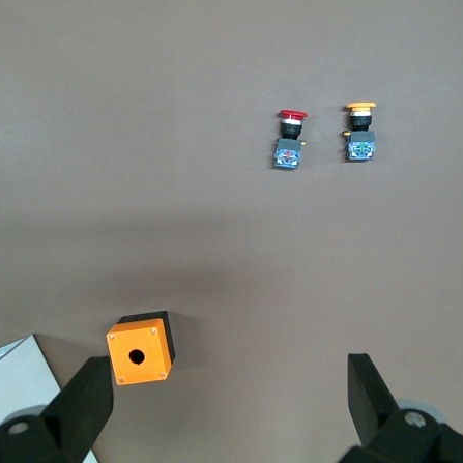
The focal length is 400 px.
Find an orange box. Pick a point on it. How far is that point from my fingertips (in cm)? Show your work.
Where the fingertips would meet: pixel (229, 362), depth ~ 16.4 cm
Orange box: pixel (140, 341), depth ~ 54.7 cm
Forward = object depth - fingertip depth = 54.7 - 16.4 = 38.3 cm
Right of the fingertips ~ -14.8 cm
Down from the fingertips ~ 11.2 cm
Distance = sqrt(forward**2 + right**2 + down**2) = sqrt(38.3**2 + (-14.8)**2 + 11.2**2) = 42.6 cm
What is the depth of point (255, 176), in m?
0.576
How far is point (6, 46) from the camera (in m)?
0.554
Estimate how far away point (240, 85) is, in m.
0.558
